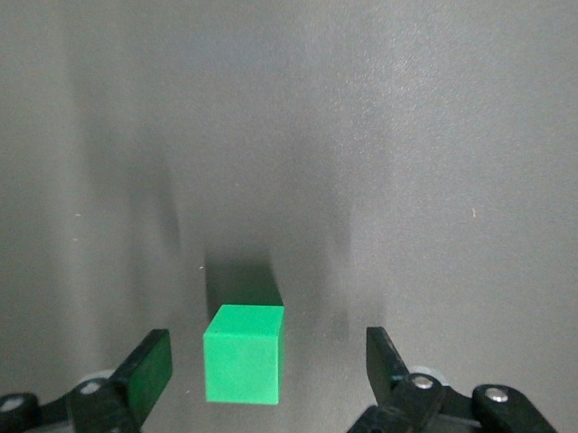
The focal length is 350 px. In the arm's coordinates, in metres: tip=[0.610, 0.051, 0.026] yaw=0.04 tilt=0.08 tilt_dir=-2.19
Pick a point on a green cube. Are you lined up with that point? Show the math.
Green cube: pixel (244, 338)
Spot straight below the gripper: (269, 352)
Offset right in the picture: about -0.012 m
Offset up in the picture: about 0.009 m
Picture right, in the arm's axes = (cos(yaw), sin(yaw)) = (cos(0.04), sin(0.04)) = (0.999, 0.040)
Picture up, in the arm's axes = (-sin(yaw), cos(yaw)) = (-0.040, 0.999)
Move = offset right * picture right + offset up * picture up = -0.012 * (0.999, 0.040) + 0.009 * (-0.040, 0.999) = (-0.012, 0.009) m
New position = tip + move = (0.610, 0.051) + (-0.012, 0.009) = (0.598, 0.060) m
Length of the move = sqrt((-0.012)^2 + 0.009^2) = 0.015 m
Lined up (within 0.02 m)? 0.015 < 0.02, so yes
